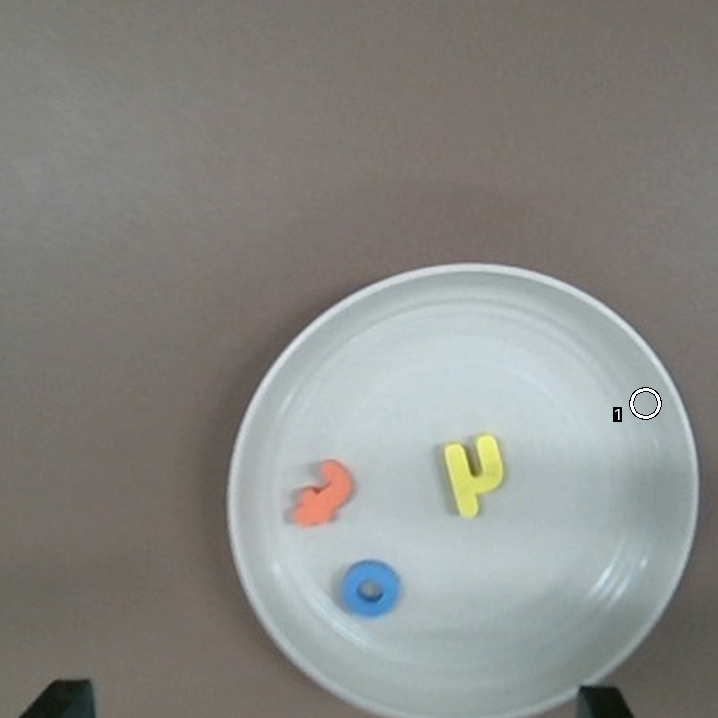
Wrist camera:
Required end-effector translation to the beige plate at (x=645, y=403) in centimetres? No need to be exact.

Should be 12 cm to the right, 4 cm up and 19 cm forward.

